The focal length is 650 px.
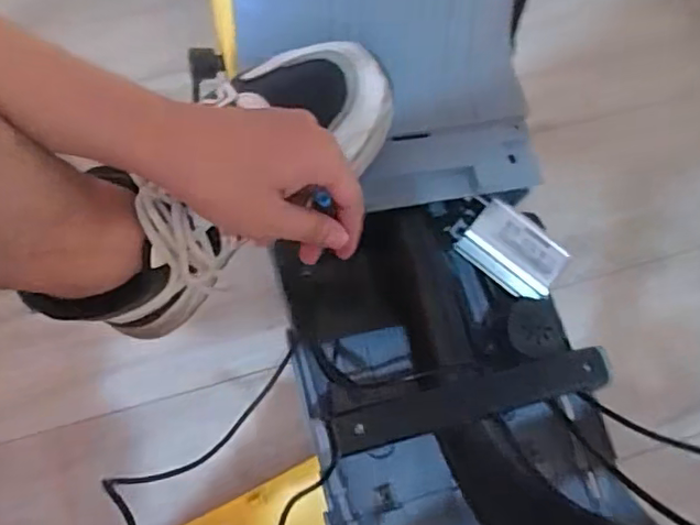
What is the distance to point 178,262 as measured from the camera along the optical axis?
40.2 centimetres

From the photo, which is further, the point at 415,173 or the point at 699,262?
the point at 699,262

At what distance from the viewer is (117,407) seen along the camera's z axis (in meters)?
0.70

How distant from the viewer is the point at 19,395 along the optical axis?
69.9cm

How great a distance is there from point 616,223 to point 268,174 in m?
0.55

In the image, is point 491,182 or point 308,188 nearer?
point 308,188

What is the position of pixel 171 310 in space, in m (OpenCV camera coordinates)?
(-0.133, 0.036, 0.484)

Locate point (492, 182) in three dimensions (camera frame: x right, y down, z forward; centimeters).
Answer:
(11.6, -6.5, 52.0)

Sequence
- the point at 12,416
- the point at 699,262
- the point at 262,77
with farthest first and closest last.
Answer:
1. the point at 699,262
2. the point at 12,416
3. the point at 262,77

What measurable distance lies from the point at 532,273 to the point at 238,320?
13.35 inches

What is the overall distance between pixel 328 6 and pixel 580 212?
0.41m

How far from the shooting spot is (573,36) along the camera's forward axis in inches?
33.35

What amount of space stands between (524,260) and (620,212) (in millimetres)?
315

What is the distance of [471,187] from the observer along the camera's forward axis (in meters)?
0.51

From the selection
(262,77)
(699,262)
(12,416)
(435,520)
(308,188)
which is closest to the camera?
(308,188)

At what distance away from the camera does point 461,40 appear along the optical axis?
0.55 m

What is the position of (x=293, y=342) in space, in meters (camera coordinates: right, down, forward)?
(-0.044, 0.062, 0.503)

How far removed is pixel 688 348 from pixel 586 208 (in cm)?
19.5

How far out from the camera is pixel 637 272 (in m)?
0.75

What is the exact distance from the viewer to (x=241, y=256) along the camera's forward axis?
72.0 centimetres

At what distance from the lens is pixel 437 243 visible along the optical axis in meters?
0.54

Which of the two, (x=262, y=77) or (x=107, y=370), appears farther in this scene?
(x=107, y=370)

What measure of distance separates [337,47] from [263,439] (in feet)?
1.46
